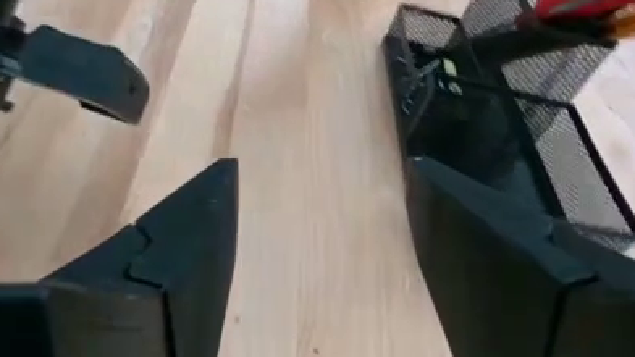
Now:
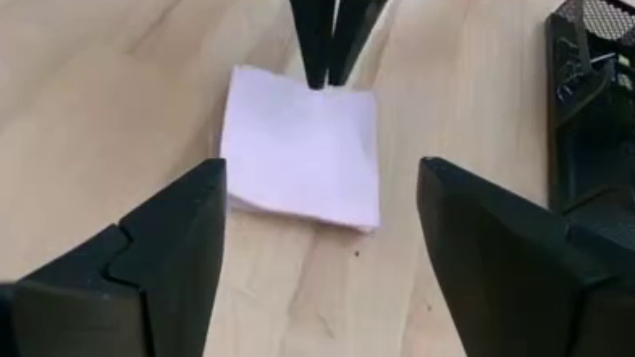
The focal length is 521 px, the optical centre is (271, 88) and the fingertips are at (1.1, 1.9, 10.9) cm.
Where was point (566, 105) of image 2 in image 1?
[410, 118]
